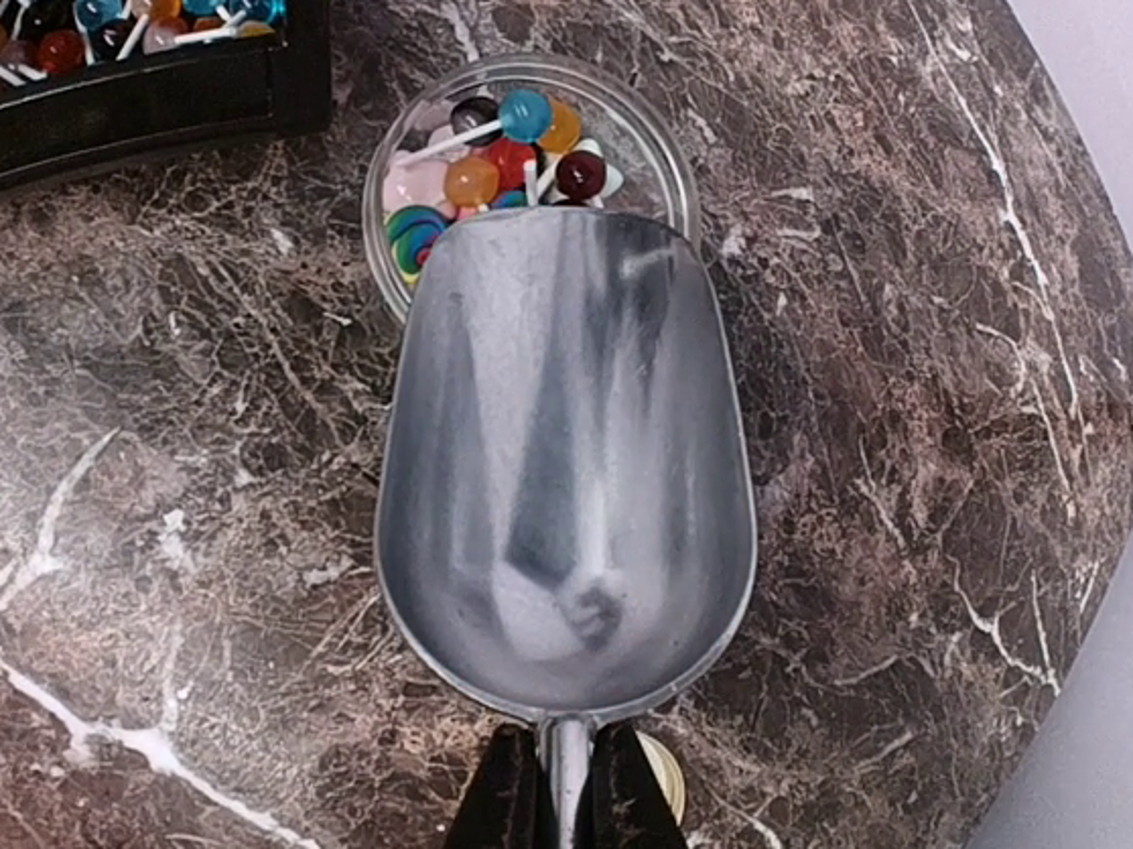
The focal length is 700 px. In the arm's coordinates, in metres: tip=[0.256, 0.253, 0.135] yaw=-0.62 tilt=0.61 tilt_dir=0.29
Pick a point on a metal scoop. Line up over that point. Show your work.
Metal scoop: pixel (522, 393)
Going straight down, the gripper lands at: (405, 578)
Offset right in the picture ≈ 0.002 m
Offset up in the picture ≈ 0.053 m
Picture right, in the arm's axes = (cos(yaw), sin(yaw)) = (cos(-0.62), sin(-0.62)) = (0.814, -0.581)
Picture up, in the arm's axes = (-sin(yaw), cos(yaw)) = (0.581, 0.814)
Move = offset right · picture right + offset up · picture up = 0.002 · (0.814, -0.581) + 0.053 · (0.581, 0.814) = (0.032, 0.042) m
Goal = tip + move = (0.256, 0.253) + (0.032, 0.042) = (0.288, 0.295) m
Distance to move = √(0.032² + 0.042²) = 0.053 m
Lined up to begin with (within 0.02 m)? 0.053 ≥ 0.02, so no
